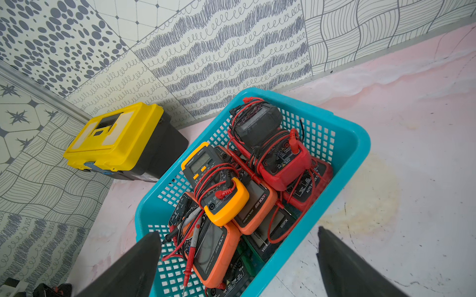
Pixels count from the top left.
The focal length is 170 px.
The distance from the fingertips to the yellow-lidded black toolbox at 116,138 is 40.8cm.
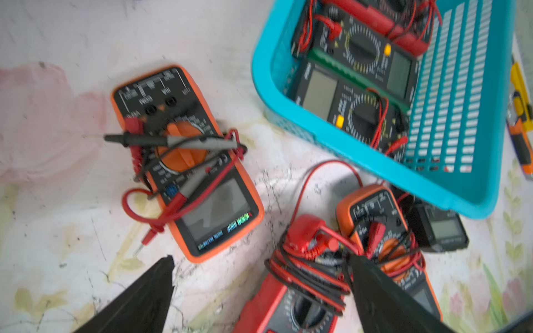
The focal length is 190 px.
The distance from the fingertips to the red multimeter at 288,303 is 10.2cm.
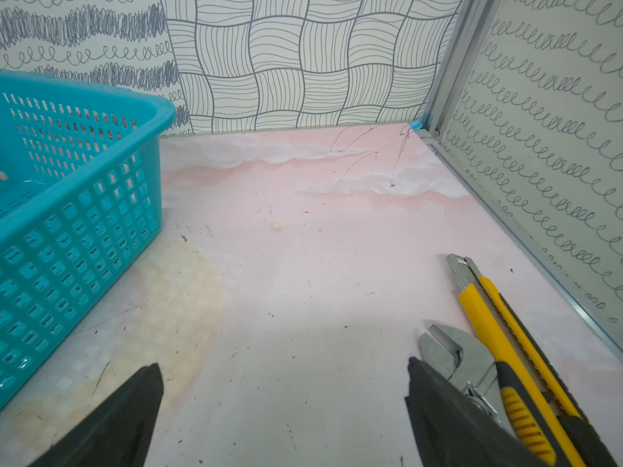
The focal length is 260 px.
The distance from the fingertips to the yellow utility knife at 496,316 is 17.6cm.
